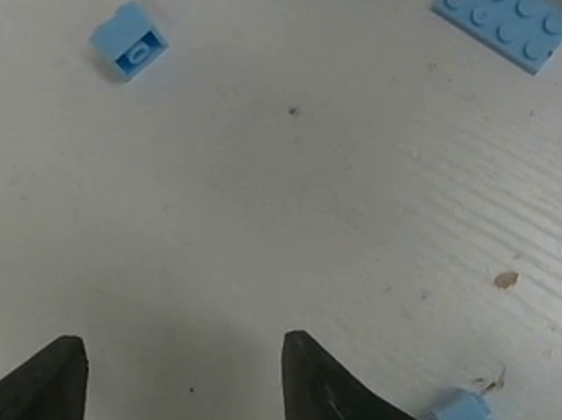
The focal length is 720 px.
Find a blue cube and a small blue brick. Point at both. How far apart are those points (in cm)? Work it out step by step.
Blue cube: at (129, 42), depth ~ 18.9 cm
Small blue brick: at (492, 8), depth ~ 18.2 cm
Offset in the image plane ~ 9.3 cm
Depth offset = 18.9 - 18.2 = 0.7 cm
Straight-line distance = sqrt(offset in the image plane**2 + depth offset**2) = sqrt(9.3**2 + 0.7**2) = 9.3 cm
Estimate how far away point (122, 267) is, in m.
0.20
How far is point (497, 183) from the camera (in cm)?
18.1
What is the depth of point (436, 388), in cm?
18.0
